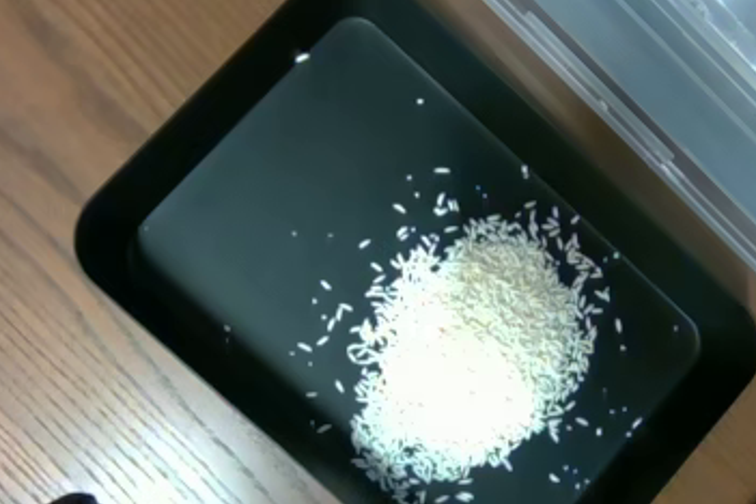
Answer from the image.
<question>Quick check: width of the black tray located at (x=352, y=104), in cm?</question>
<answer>About 20.4 centimeters.</answer>
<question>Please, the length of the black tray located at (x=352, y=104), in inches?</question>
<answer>About 11.3 inches.</answer>
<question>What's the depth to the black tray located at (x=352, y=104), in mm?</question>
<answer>About 348 millimeters.</answer>
